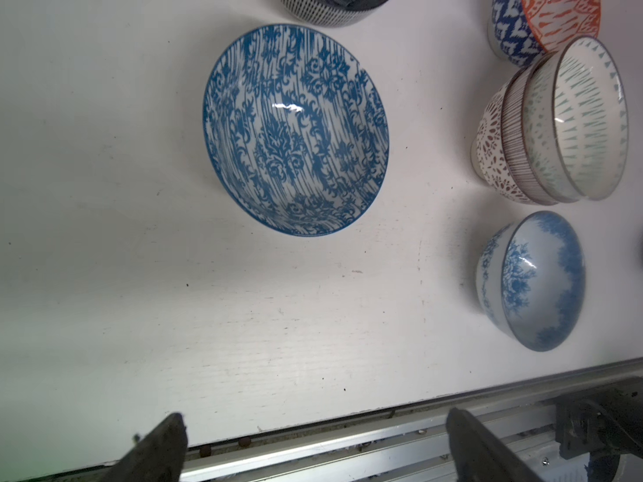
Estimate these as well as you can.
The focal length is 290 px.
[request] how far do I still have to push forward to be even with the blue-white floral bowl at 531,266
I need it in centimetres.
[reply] Ignoring sideways offset, the blue-white floral bowl at 531,266 is ahead of the fingertips along the tool axis by 21.2 cm.
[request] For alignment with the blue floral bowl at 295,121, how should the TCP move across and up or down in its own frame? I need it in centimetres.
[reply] In the gripper's own frame, pointing the fingers straight at the blue floral bowl at 295,121 calls for a shift of 1.9 cm to the left and 7.5 cm up.
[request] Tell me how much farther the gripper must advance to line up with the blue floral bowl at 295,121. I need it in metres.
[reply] In the pointing direction, the distance still to close between the jaws and the blue floral bowl at 295,121 is 0.178 m.
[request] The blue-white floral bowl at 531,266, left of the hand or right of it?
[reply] For alignment with the blue-white floral bowl at 531,266, the direction of travel is right.
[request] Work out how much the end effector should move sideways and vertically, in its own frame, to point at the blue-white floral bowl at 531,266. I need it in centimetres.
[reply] In the tool frame, pointing the fingers straight at the blue-white floral bowl at 531,266 calls for a shift of 22.3 cm to the right and 5.9 cm down.
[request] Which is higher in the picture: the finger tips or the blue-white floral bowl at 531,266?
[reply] The blue-white floral bowl at 531,266 is higher in the picture.
